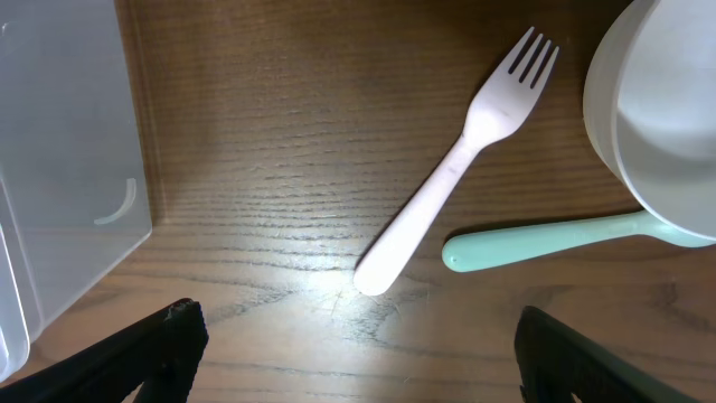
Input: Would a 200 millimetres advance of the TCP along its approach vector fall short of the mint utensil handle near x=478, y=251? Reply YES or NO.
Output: NO.
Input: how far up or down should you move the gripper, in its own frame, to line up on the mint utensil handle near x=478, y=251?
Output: Down by 37 millimetres.
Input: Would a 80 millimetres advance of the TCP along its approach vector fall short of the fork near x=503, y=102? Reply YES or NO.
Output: YES.
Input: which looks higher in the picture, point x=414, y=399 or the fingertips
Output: The fingertips.
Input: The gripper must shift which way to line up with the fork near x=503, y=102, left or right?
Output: Right.
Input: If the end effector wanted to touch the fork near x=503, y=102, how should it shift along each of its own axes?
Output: Right by 68 millimetres / up by 43 millimetres / forward by 99 millimetres.
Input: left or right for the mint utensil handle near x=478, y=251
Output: Right.
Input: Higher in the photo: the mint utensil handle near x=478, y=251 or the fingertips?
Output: The mint utensil handle near x=478, y=251.
